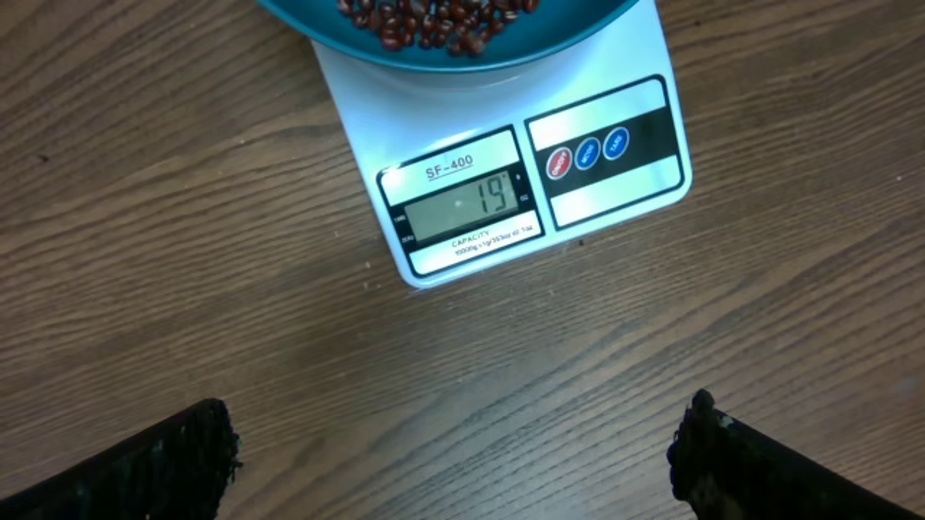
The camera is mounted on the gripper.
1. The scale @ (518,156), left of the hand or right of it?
right
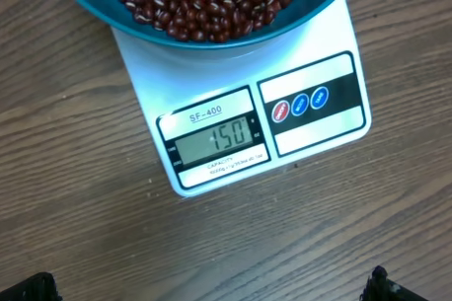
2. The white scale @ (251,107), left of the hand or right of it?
right
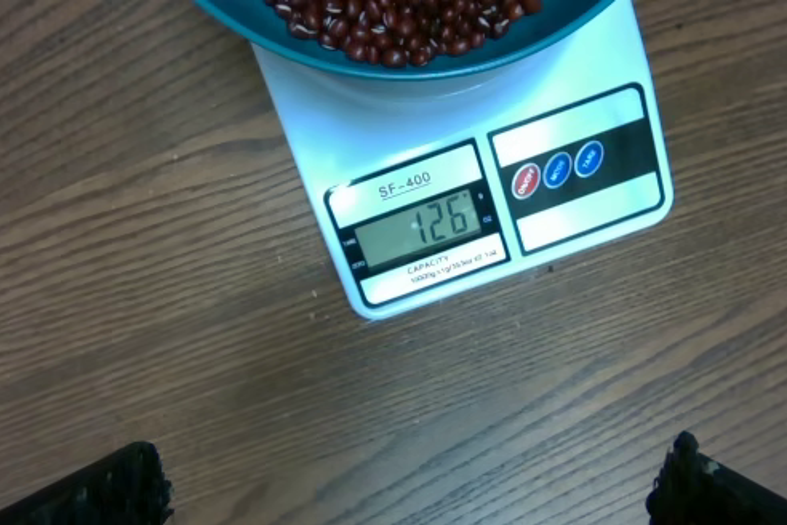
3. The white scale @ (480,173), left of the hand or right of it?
right
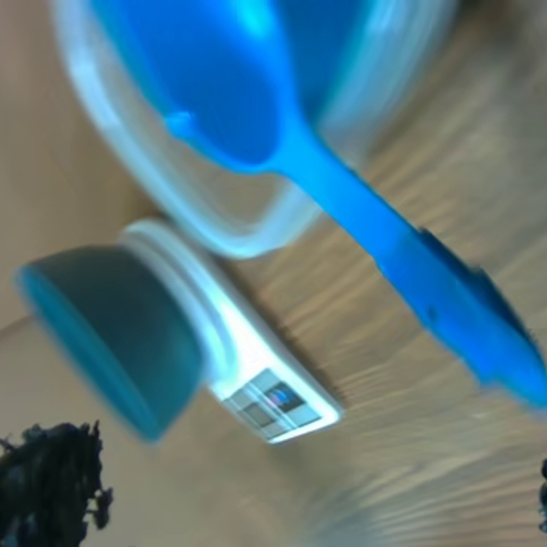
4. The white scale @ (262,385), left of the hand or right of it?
left
